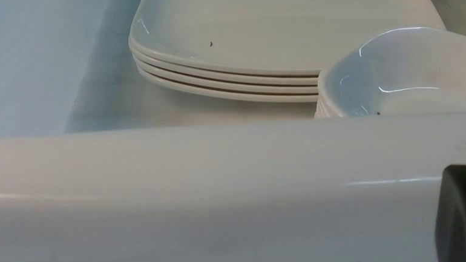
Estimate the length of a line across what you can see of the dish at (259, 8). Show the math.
Actual size ≈ 24.2 cm
Edge pixels: (139, 6), (434, 7)
Size in the image = √((434 − 139)² + (7 − 6)²) = 295 px
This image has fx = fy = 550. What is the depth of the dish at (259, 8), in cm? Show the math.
Distance from the camera = focal length × actual size ÷ size in the image = 550 × 24.2 ÷ 295 = 45.1 cm
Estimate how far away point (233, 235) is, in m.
0.137
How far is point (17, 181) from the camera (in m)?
0.134
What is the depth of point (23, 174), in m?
0.136
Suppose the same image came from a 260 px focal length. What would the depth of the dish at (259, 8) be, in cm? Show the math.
Distance from the camera = focal length × actual size ÷ size in the image = 260 × 24.2 ÷ 295 = 21.3 cm
